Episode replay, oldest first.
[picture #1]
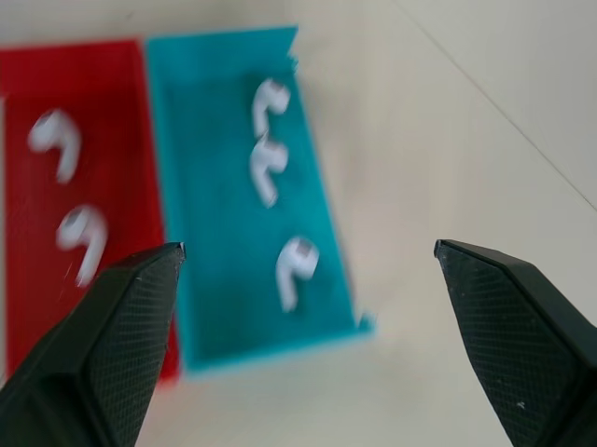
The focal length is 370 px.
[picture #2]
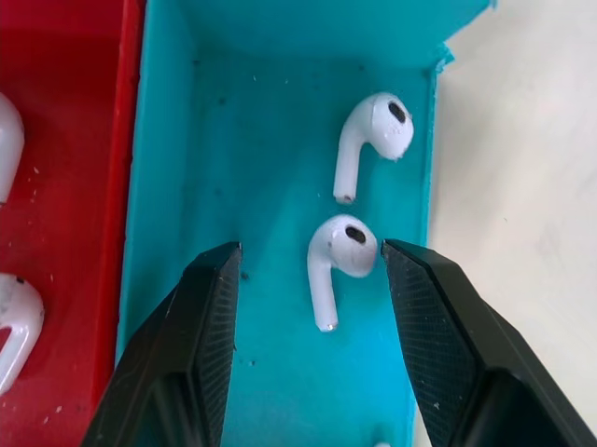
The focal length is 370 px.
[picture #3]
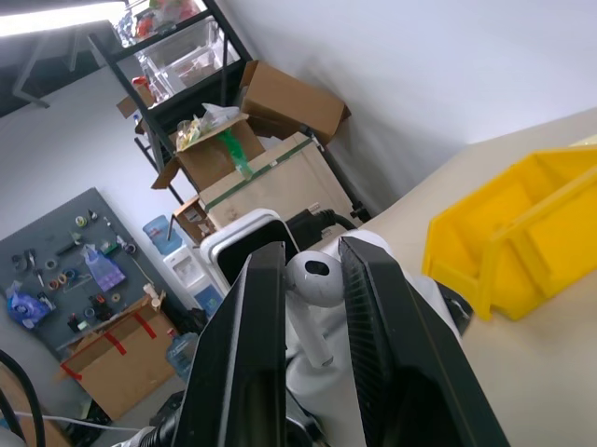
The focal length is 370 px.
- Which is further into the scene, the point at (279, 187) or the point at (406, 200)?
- The point at (279, 187)
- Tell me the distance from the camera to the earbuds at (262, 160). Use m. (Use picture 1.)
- 0.213 m
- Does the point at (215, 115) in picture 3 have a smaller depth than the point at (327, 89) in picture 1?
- Nope
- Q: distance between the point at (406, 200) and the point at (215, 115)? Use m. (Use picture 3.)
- 0.605 m
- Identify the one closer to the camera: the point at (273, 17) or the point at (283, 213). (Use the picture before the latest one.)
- The point at (273, 17)
